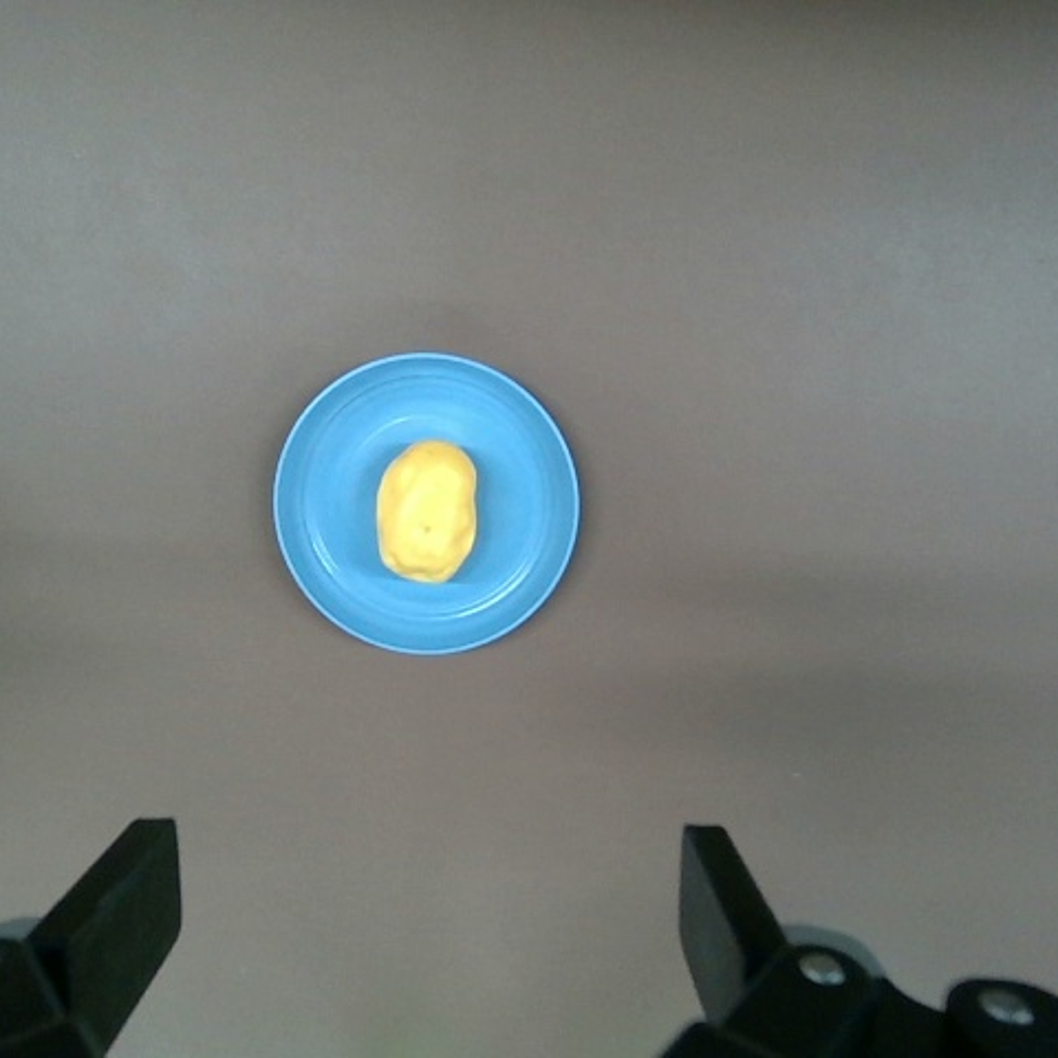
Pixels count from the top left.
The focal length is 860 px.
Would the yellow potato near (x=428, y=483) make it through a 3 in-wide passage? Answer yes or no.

Yes

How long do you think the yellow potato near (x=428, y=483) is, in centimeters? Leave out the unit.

8.7

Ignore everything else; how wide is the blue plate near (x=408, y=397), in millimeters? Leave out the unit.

201

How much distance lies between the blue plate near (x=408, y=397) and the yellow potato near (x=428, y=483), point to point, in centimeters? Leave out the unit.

7.0

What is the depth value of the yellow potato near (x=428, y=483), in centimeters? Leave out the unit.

52.4

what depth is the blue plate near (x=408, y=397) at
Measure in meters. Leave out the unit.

0.559

